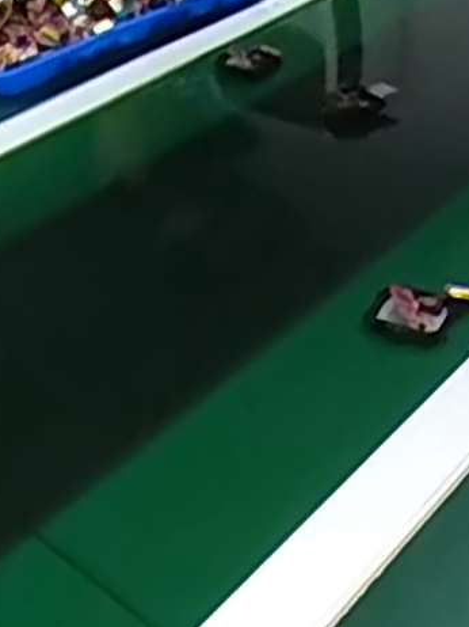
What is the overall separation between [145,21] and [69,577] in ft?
1.965

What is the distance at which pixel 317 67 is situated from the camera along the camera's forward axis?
2.510 m

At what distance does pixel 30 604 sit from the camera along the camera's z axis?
41.1 centimetres

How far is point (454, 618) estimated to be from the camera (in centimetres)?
38.6

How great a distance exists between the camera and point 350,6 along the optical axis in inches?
84.96

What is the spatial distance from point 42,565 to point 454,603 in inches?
6.95

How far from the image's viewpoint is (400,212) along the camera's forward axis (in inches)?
32.54

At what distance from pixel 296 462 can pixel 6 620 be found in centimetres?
17.3

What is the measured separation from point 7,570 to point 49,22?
0.575 metres

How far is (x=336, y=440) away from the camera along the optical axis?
1.683 feet

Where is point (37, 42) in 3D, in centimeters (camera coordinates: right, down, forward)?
(-17.2, -23.6, 83.5)

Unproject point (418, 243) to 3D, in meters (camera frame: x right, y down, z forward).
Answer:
(0.147, -0.056, 0.767)

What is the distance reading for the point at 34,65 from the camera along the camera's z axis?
808 millimetres

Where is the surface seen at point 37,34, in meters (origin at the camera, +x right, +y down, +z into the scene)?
(-0.173, -0.245, 0.840)

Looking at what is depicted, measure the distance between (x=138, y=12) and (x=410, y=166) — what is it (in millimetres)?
299

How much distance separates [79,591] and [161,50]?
581 millimetres

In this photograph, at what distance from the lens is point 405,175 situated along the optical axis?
0.780 m

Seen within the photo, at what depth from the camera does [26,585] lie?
0.417m
